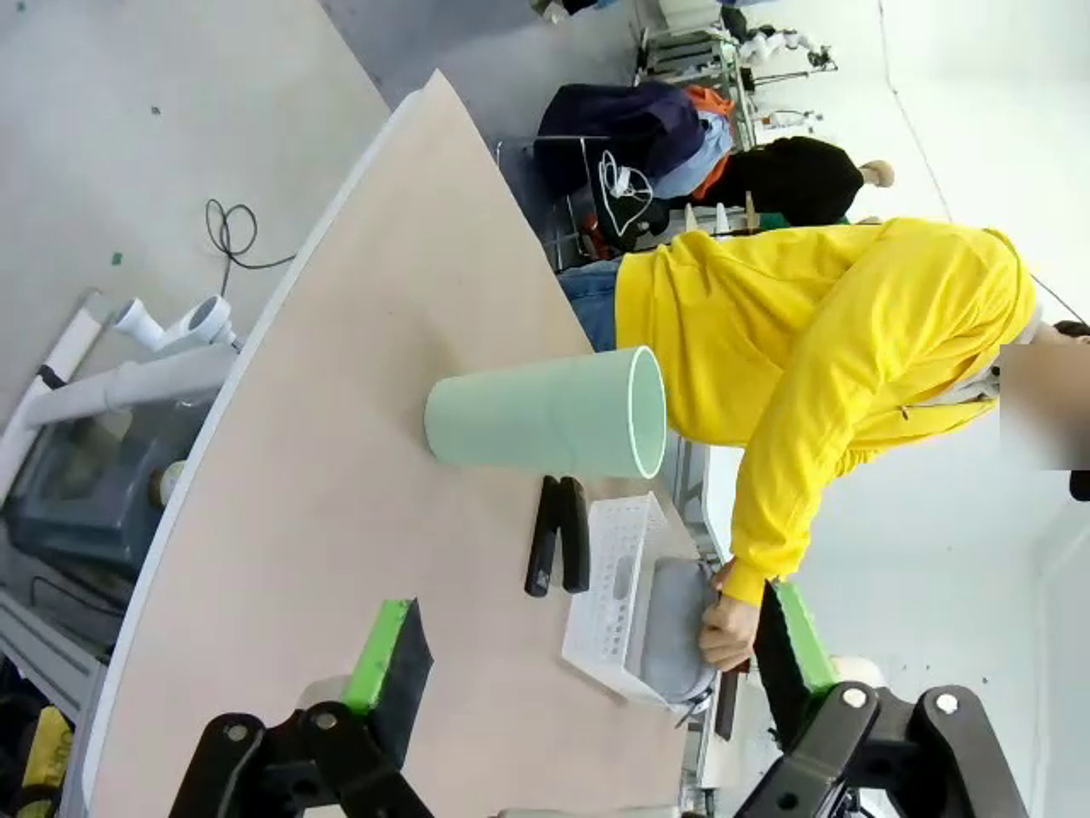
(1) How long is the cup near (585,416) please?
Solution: 0.175 meters.
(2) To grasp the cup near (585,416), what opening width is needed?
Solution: 0.075 meters.
